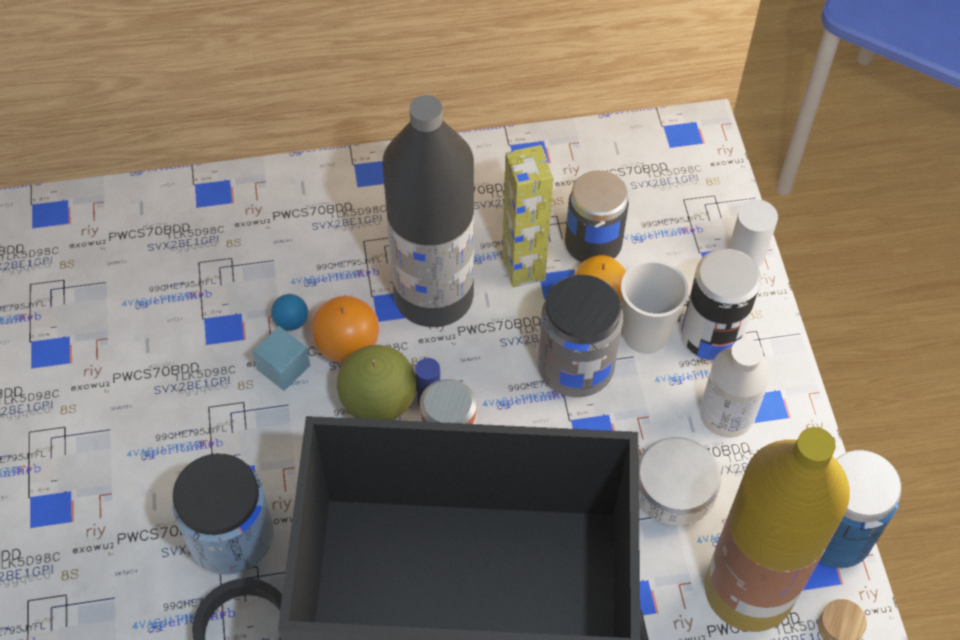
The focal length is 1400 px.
[request] How wide is the cube at (281, 358) from the gripper's point of view (metres)?
[reply] Approx. 0.05 m.
